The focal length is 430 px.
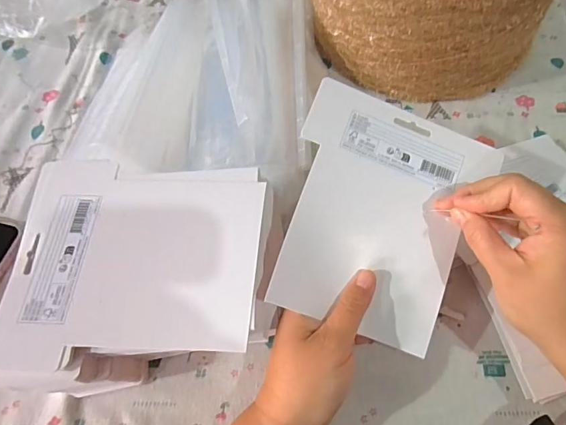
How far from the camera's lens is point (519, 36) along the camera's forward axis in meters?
0.406

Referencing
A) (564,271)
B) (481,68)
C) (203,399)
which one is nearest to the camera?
(564,271)

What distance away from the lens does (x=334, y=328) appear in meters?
0.295

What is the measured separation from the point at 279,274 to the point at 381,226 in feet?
0.288

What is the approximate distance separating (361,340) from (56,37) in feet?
1.780

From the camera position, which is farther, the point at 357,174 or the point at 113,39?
the point at 113,39

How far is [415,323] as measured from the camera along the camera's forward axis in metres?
0.317

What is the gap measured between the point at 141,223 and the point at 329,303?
158 mm

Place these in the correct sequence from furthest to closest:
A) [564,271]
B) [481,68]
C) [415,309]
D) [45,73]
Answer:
[45,73] > [481,68] > [415,309] > [564,271]

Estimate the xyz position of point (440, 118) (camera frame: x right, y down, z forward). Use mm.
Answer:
(176, -105, 460)

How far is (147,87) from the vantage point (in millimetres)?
451

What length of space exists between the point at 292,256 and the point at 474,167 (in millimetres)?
165

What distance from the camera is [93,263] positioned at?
0.341m

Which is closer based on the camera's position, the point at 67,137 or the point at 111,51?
the point at 67,137

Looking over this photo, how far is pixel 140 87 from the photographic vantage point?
45.0 centimetres

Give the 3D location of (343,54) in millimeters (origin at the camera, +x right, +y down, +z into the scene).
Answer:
(69, -178, 474)

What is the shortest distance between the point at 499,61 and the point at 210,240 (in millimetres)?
350

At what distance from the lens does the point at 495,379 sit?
330 mm

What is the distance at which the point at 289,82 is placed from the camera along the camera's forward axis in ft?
1.485

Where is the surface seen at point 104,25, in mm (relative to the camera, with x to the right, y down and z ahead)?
(-228, -243, 586)

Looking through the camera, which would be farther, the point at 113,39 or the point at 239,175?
the point at 113,39

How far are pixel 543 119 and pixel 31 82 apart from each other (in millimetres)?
595

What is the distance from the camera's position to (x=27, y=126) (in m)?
0.513
